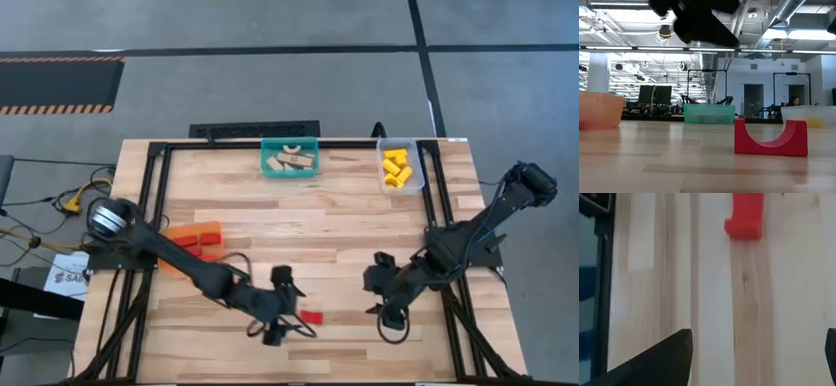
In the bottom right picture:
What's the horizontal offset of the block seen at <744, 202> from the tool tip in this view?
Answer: left: 0.2 cm
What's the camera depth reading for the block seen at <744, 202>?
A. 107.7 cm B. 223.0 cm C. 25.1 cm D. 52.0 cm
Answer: C. 25.1 cm
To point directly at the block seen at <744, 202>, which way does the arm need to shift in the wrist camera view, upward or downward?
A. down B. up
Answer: B. up
